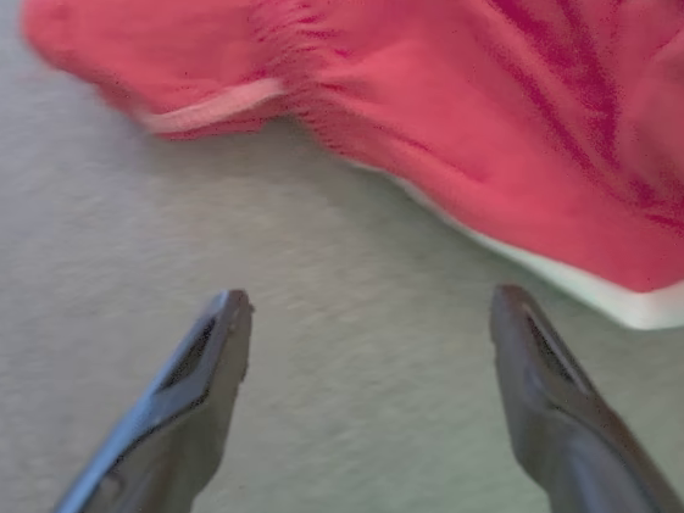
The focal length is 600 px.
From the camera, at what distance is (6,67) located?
221 millimetres

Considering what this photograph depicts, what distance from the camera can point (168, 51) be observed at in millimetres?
159

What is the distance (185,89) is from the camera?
0.16m

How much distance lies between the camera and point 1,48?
228mm

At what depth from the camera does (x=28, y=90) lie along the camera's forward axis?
21.2 centimetres

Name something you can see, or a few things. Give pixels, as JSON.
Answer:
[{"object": "large grey upholstered seat cushion", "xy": [317, 479]}]

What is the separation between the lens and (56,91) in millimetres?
210
